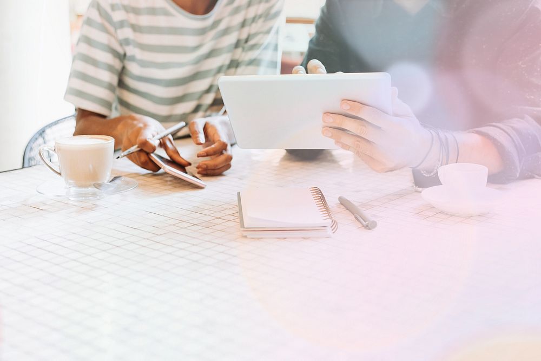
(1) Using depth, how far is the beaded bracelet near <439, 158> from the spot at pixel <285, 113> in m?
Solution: 0.246
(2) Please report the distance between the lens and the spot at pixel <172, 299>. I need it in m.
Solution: 0.811
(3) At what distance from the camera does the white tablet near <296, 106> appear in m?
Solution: 1.034
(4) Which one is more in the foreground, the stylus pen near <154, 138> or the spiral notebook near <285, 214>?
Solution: spiral notebook
